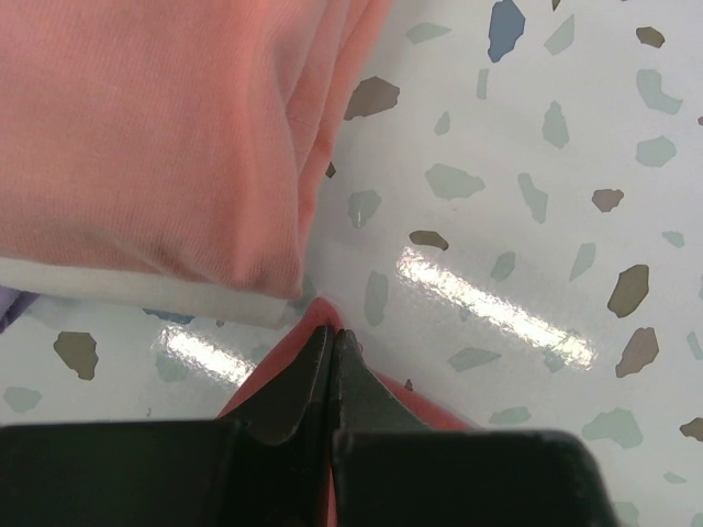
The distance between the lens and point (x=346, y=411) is 0.078m.
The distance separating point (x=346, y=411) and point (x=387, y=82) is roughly 0.116m.
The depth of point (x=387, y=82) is 0.150m.
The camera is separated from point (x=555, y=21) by 0.148m.
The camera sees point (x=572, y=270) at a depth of 0.152m.
